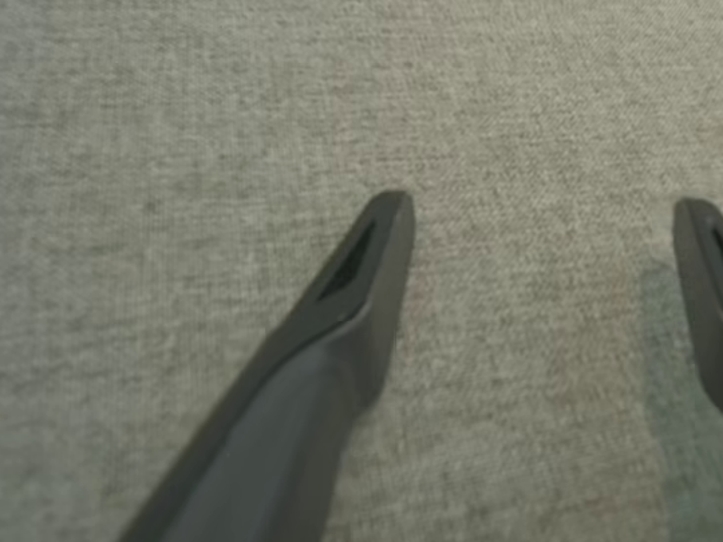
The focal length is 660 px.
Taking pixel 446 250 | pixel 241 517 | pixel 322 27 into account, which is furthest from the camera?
pixel 322 27

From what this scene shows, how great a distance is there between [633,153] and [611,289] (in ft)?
0.102

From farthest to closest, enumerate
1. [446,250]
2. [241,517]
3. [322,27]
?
[322,27] → [446,250] → [241,517]

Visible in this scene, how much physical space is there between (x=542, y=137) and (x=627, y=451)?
0.056m

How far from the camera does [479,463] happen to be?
84mm

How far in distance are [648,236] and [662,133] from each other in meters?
0.026

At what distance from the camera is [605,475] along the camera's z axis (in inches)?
3.25

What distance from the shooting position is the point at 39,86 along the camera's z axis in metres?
0.114

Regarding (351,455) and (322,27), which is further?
(322,27)

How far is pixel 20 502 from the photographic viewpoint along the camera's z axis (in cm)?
8.2

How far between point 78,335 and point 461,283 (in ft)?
0.161

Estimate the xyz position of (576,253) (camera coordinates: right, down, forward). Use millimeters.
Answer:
(33, -2, 100)

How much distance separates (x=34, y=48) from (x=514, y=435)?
100mm

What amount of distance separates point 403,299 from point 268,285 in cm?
1.8

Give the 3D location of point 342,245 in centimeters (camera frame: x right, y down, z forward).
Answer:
(-0.3, -0.4, 9.3)

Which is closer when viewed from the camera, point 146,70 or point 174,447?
point 174,447

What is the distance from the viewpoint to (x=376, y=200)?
0.097 m

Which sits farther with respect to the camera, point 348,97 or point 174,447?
point 348,97

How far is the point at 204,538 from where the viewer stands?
0.066 m

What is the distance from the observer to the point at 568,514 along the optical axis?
8.1cm

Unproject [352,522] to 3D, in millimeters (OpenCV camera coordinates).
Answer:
(-1, 28, 81)

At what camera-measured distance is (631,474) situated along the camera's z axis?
0.083 meters

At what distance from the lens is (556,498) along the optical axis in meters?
0.081
